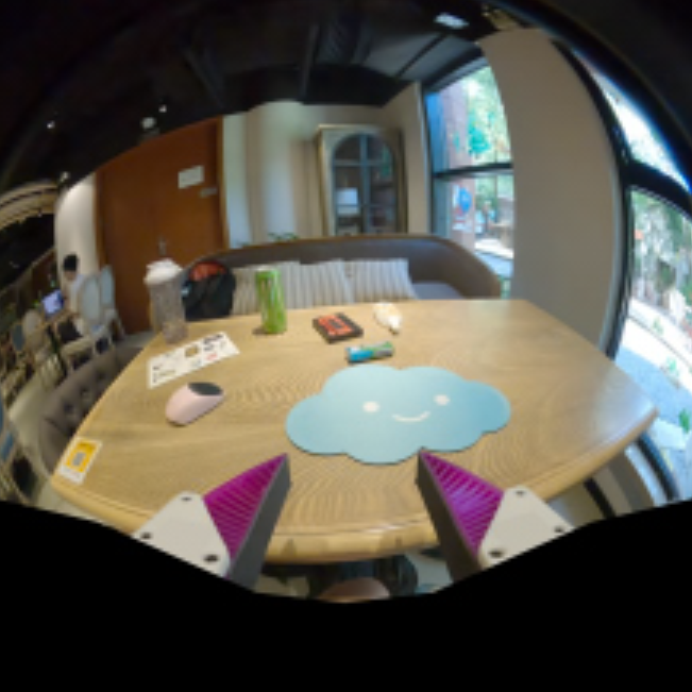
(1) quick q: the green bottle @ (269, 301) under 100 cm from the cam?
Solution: yep
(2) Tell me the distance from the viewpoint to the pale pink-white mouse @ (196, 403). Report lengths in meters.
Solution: The pale pink-white mouse @ (196, 403) sits about 0.374 m away.
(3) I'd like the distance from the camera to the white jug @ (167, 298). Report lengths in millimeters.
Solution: The depth is 582 mm.
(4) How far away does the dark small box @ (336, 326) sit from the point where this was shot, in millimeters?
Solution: Its depth is about 606 mm.
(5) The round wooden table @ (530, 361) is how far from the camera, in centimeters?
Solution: 45.6 cm or so.
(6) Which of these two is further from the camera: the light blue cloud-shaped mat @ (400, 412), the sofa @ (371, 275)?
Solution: I'd go with the sofa.
